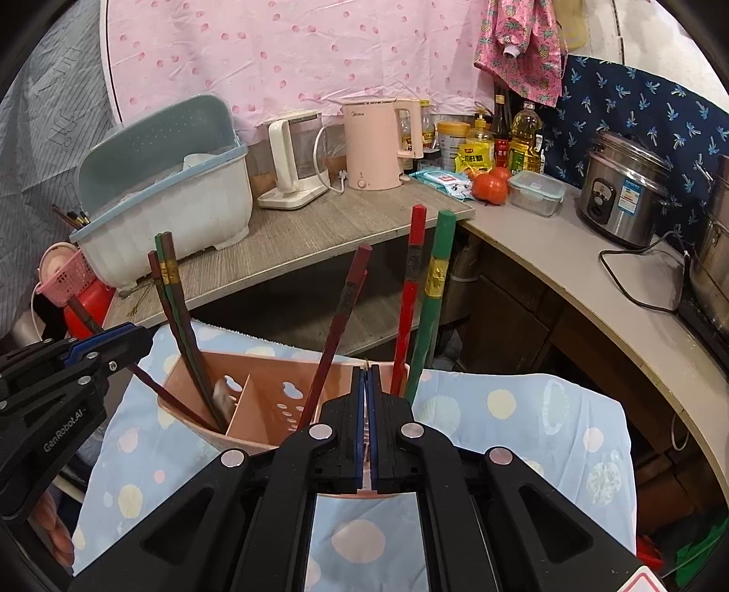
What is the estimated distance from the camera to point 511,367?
0.78m

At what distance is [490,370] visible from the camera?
2.924 feet

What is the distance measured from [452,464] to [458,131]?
85.9 centimetres

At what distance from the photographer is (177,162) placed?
20.23 inches

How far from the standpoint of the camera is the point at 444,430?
0.27 meters

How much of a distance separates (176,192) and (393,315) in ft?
2.13

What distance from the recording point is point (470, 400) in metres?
0.28

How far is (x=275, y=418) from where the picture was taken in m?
0.24

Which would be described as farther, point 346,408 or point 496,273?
point 496,273

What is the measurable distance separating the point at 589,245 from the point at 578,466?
505 mm

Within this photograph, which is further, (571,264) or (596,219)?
(596,219)

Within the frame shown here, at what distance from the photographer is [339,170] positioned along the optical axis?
753 mm

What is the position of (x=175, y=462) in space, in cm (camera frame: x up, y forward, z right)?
(-19.3, 25.1, -23.7)

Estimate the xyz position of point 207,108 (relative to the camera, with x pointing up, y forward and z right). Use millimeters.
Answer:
(416, 414, -333)

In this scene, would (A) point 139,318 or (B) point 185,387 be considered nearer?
(B) point 185,387

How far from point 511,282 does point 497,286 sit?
0.192 feet

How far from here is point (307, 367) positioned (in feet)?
0.62

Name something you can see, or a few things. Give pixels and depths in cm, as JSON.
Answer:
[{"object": "white spoon", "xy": [223, 390], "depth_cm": 22.5}, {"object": "pink slotted utensil holder", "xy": [273, 401], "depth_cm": 23.2}]
